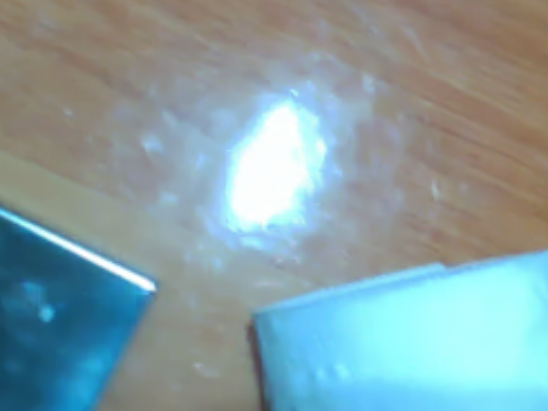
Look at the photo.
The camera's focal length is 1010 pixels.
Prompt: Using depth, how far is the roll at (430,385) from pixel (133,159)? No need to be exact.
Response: 13 centimeters

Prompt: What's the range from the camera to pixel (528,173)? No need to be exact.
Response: 32 centimeters

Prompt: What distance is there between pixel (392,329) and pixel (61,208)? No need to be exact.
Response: 12 centimeters

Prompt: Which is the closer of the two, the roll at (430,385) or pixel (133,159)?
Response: the roll at (430,385)

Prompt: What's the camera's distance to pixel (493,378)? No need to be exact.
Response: 23 centimeters

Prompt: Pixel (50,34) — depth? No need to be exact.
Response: 32 centimeters

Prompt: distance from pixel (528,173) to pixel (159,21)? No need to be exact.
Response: 12 centimeters

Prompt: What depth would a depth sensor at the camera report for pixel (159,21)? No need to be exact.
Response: 32 centimeters

